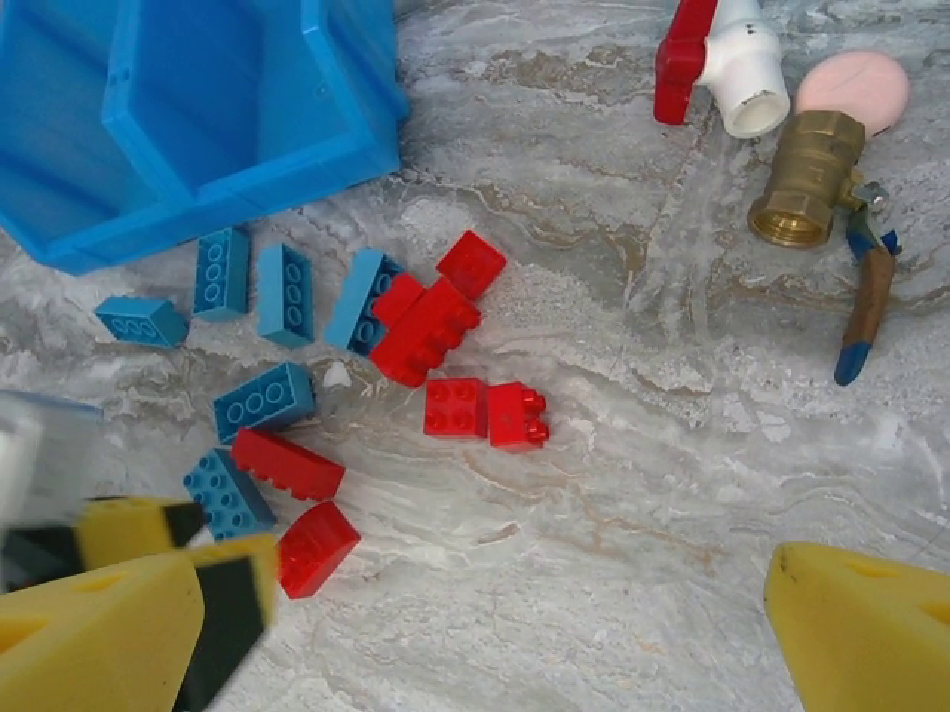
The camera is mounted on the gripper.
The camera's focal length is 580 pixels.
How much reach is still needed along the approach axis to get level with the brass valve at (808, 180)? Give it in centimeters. 20.7
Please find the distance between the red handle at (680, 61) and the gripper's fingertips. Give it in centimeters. 30.0
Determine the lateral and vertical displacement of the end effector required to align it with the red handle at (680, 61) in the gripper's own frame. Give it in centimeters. right 10.6; up 8.3
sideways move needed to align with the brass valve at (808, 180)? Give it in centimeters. right 15.4
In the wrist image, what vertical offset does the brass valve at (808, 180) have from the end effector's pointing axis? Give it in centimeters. up 3.2
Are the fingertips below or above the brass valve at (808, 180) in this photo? below
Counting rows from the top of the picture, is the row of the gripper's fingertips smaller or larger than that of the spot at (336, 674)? smaller
